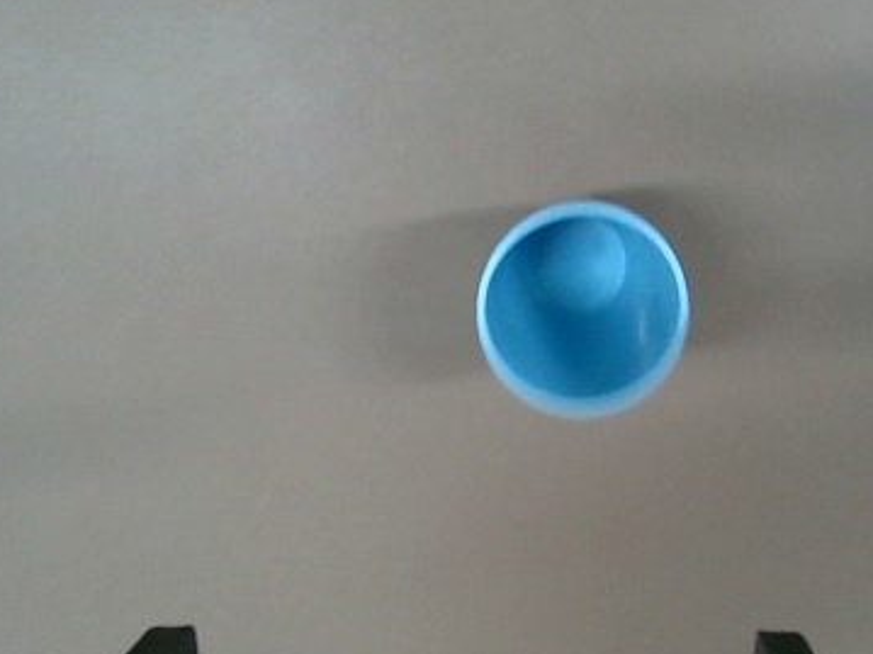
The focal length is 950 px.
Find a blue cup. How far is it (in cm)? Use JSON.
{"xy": [584, 295], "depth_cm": 44.8}
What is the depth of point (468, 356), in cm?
45.8
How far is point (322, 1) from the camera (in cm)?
41.7
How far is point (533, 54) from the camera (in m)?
0.424
